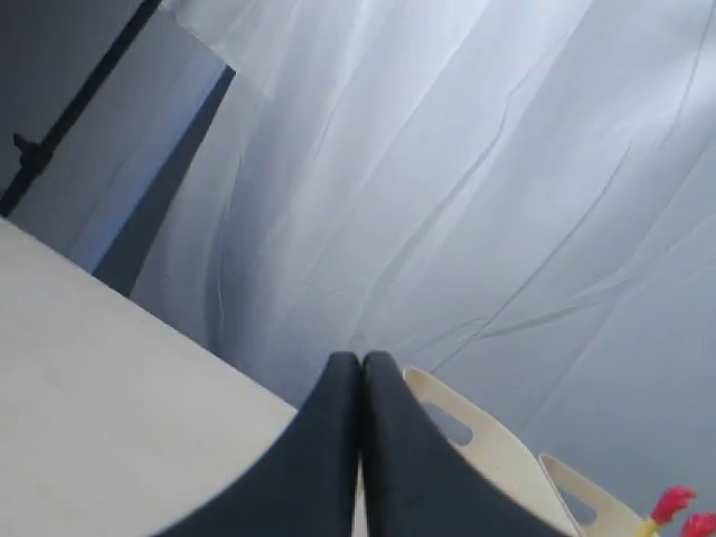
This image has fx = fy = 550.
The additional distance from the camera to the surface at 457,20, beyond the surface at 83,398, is 31 centimetres.
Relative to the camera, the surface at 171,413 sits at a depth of 55 centimetres.
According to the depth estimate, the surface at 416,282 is 84 centimetres from the camera.
